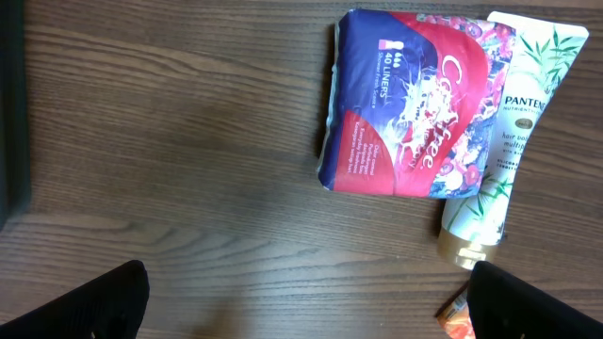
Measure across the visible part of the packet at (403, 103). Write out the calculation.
Real span ≈ 11.9 cm
Edge pixels: (331, 95), (495, 115)
Apparent span = √((495 − 331)² + (115 − 95)²) = 165 px
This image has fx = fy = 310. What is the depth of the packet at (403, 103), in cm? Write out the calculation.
Depth = focal length × real span / apparent span = 310 × 11.9 / 165 = 22.4 cm
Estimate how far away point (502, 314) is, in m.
0.073
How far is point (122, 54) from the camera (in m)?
0.254
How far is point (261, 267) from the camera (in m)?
0.310
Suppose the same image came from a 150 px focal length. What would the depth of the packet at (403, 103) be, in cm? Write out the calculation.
Depth = focal length × real span / apparent span = 150 × 11.9 / 165 = 10.8 cm
